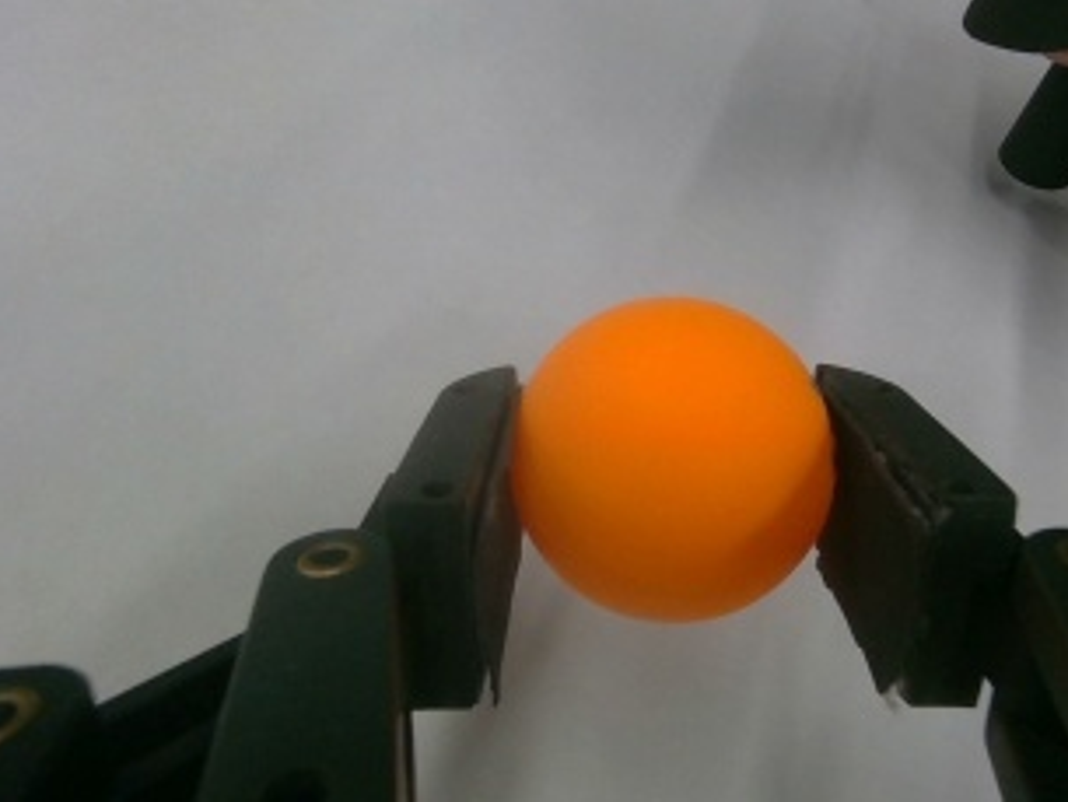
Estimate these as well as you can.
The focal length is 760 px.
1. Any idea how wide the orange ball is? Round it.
3 centimetres
